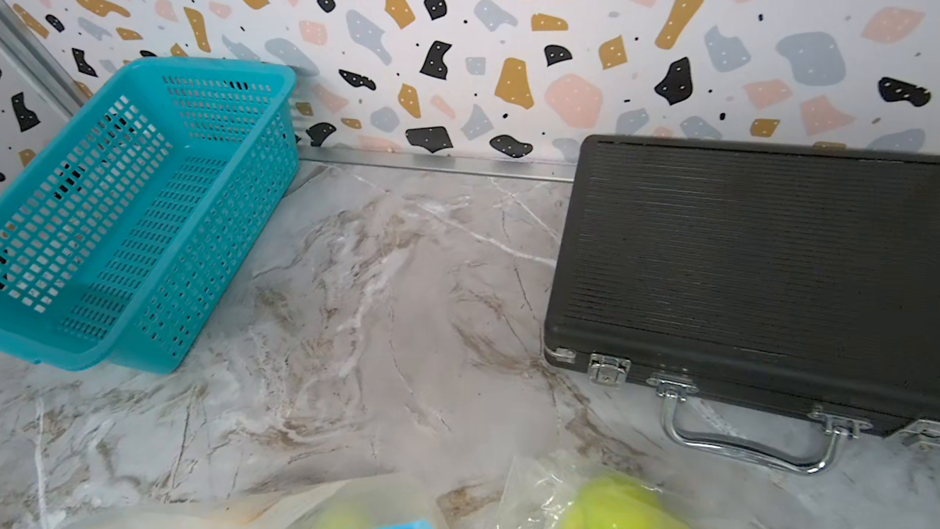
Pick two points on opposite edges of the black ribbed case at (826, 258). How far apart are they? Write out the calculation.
Actual span ≈ 20.8 cm
Edge pixels: (795, 415), (848, 150)
Span in the image = √((848 − 795)² + (415 − 150)²) = 270 px
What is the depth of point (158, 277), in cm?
39.3
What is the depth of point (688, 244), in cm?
36.5
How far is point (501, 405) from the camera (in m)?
0.396
